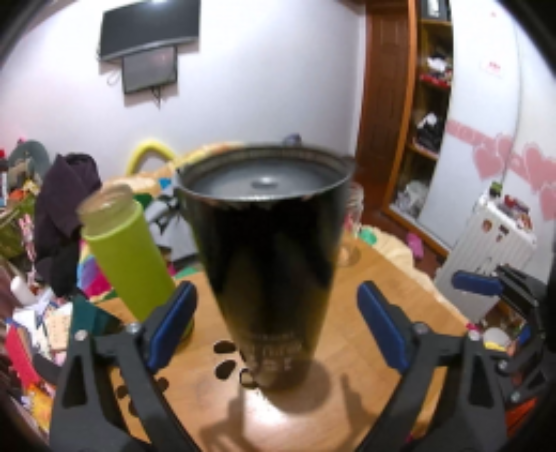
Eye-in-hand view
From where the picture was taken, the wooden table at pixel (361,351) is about 8 in away.
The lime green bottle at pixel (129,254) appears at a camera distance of 5 in.
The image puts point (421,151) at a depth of 46 in.
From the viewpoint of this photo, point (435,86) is 35 in away.
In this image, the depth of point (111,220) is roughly 5 in.
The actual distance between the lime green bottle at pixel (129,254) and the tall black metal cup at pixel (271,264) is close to 5 in.
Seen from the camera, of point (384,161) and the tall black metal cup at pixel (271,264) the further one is point (384,161).
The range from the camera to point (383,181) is 82 in.
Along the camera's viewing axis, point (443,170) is 40 in out.
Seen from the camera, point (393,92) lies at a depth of 62 in.
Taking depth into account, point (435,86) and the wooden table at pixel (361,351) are 62 in apart.
